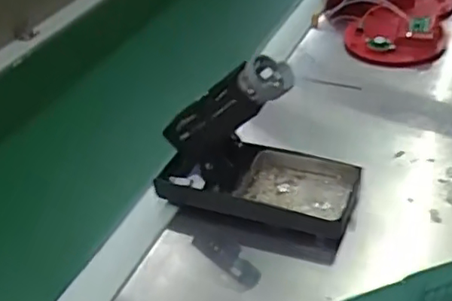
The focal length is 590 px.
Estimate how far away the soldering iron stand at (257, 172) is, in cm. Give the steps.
Endpoints: (164, 128), (356, 203)
Actual size ≈ 17.1 cm
Size in the image = √((356 − 164)² + (203 − 128)²) = 206 px
Distance from the camera = focal length × actual size / size in the image = 590 × 17.1 / 206 = 49.0 cm
